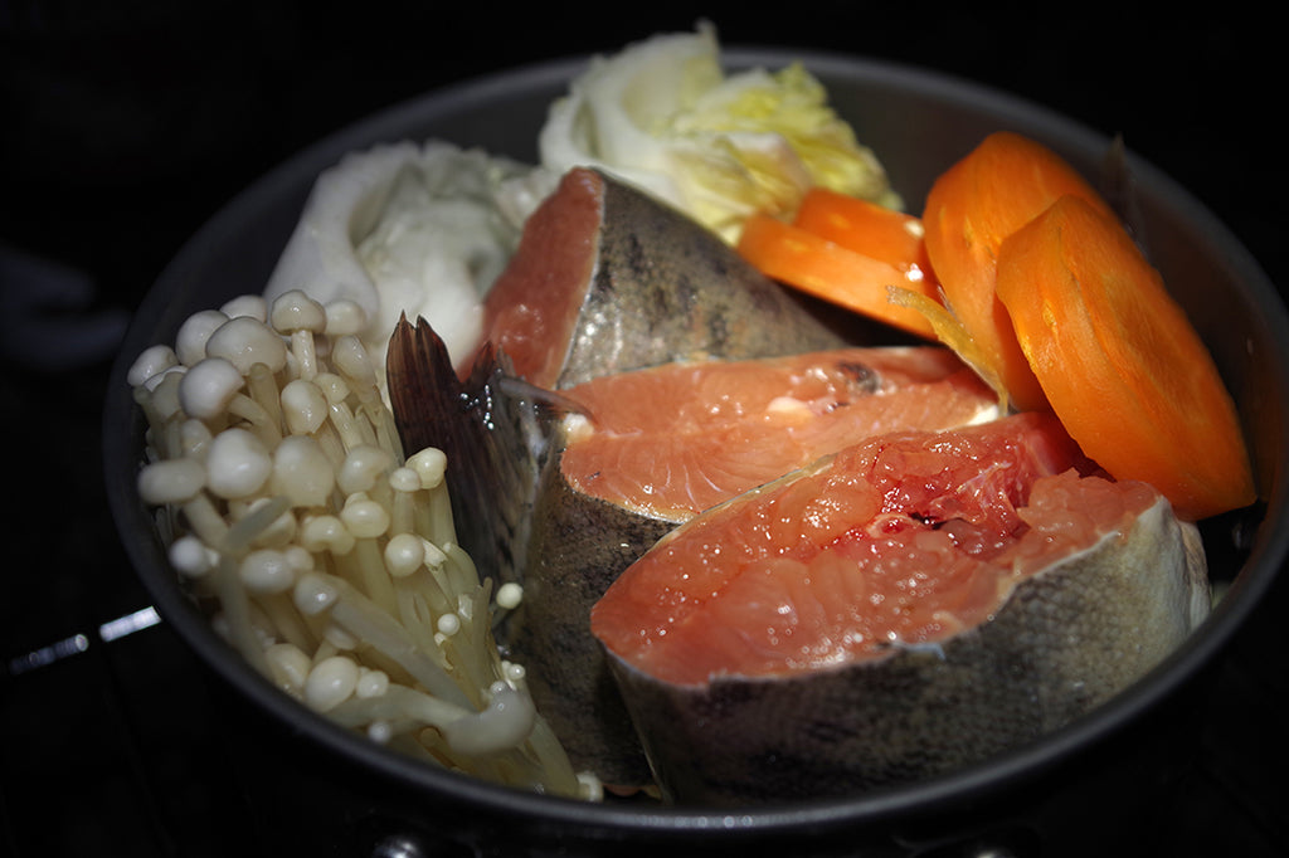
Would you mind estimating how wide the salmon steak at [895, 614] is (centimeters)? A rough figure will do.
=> ~5 cm
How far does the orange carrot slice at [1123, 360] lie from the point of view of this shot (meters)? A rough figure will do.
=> ~0.23 m
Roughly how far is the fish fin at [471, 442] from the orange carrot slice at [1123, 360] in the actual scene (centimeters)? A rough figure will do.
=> ~10 cm
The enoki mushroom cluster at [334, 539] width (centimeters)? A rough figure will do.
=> ~4 cm
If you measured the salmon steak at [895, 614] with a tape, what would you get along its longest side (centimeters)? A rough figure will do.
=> ~8 cm
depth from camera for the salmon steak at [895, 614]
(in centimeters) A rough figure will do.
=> ~21 cm
